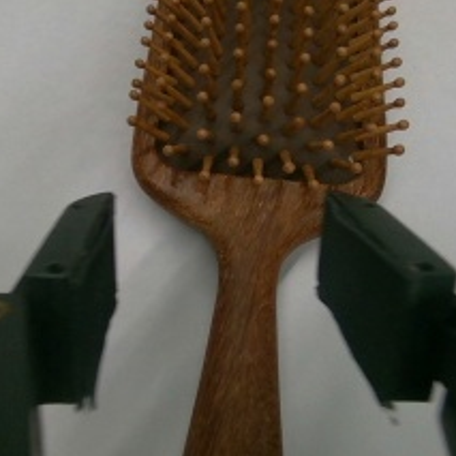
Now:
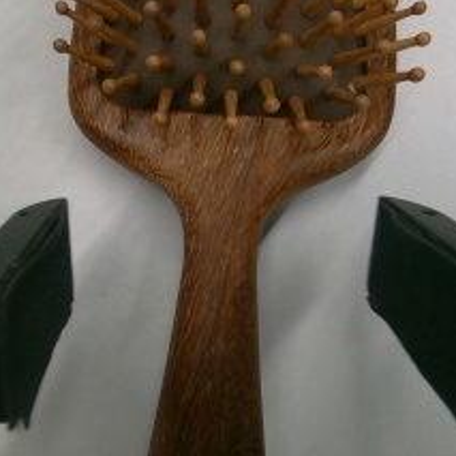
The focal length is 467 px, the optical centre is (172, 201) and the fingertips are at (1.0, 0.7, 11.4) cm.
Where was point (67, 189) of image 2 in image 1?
[122, 231]
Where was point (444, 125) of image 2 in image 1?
[429, 193]
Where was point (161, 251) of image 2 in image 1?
[198, 285]
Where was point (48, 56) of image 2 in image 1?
[114, 131]
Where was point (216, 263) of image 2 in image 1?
[244, 290]
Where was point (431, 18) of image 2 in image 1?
[416, 111]
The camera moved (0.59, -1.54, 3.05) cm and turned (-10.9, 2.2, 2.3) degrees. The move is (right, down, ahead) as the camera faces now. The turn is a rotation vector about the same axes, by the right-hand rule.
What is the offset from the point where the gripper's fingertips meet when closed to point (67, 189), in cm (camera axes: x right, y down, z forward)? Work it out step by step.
Match in image 1: (122, 231)
Lens distortion: small
Without the rotation = (122, 231) rotated by (10.9, -2.2, -2.3) degrees = (103, 144)
Shift in y = 144 - 189 = -45 px
Pixels from centre = 144 - 201 = -57 px
Depth = (focal length * move down - pixels from centre * move ahead) / shift = (467 * (-1.54) - (-57) * 3.05) / (-45) = (-719.18 - (-173.85)) / (-45) = -545.33 / (-45) = 12.1 cm
Right of the camera = (x - centre x) * depth / focal length = (67 - 172) * 12.1 / 467 = -2.7 cm
Down from the camera = (y - centre y) * depth / focal length = (189 - 201) * 12.1 / 467 = -0.3 cm
Offset = (right, down, depth) - fingertips = (-2.7, -0.3, 12.1) - (1.0, 0.7, 11.4) = (-3.7, -1.0, 0.7) cm
Would the fingertips close on that exact spot? maybe
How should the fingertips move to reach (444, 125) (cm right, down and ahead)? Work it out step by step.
Match in image 1: (429, 193)
Lens distortion: small
Without the rotation = (429, 193) rotated by (10.9, -2.2, -2.3) degrees = (409, 94)
Shift in x = 409 - 444 = -35 px
Pixels from centre = 409 - 172 = 237 px
Depth = (focal length * move right - pixels from centre * move ahead) / shift = (467 * 0.59 - 237 * 3.05) / (-35) = (275.53 - 722.85) / (-35) = -447.32 / (-35) = 12.8 cm
Right of the camera = (x - centre x) * depth / focal length = (444 - 172) * 12.8 / 467 = 7.5 cm
Down from the camera = (y - centre y) * depth / focal length = (125 - 201) * 12.8 / 467 = -2.1 cm
Offset = (right, down, depth) - fingertips = (7.5, -2.1, 12.8) - (1.0, 0.7, 11.4) = (6.5, -2.8, 1.4) cm
Would the fingertips close on that exact spot? no
